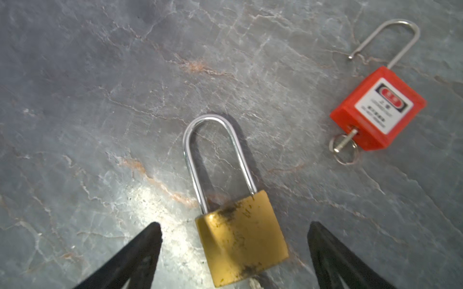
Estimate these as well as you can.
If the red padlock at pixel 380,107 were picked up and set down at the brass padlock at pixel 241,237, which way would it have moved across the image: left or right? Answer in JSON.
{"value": "left"}
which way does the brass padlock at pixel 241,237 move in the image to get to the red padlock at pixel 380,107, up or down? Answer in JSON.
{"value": "up"}
